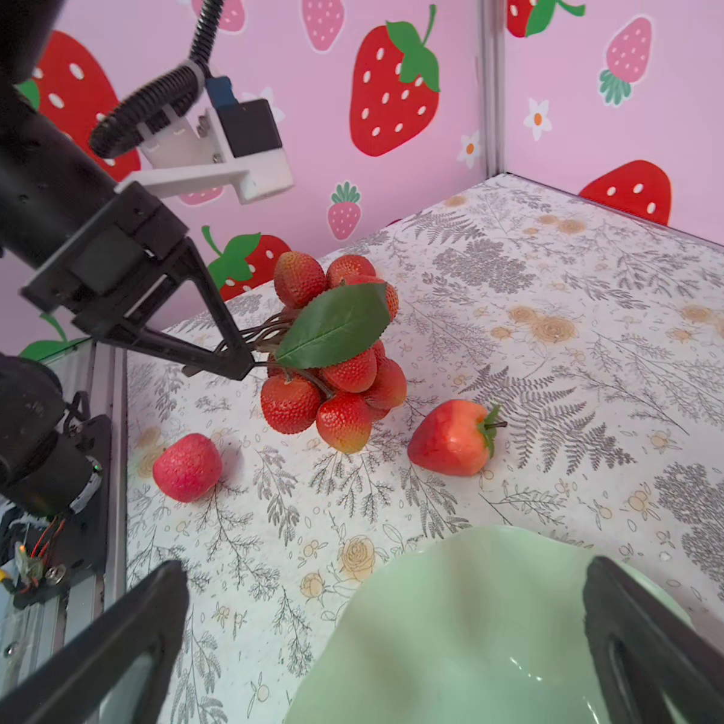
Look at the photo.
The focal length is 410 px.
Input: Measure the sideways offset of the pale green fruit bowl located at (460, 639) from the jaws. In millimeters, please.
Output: 46 millimeters right.
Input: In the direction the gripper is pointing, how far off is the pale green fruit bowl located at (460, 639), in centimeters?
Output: 8 centimeters.
